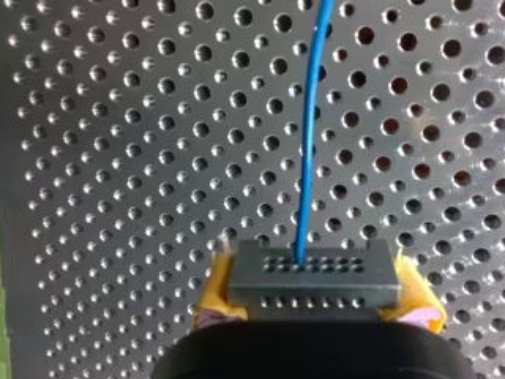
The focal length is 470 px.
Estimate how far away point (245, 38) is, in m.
0.237
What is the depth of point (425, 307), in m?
0.112
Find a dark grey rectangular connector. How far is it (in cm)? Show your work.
Pixel: (343, 286)
Endpoints: (231, 279), (396, 279)
Apparent size = 396 - 231 = 165 px
Real size ~ 3.9 cm
Distance from the camera = focal length * real size / apparent size = 470 * 3.9 / 165 = 11.1 cm
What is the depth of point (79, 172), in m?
0.287
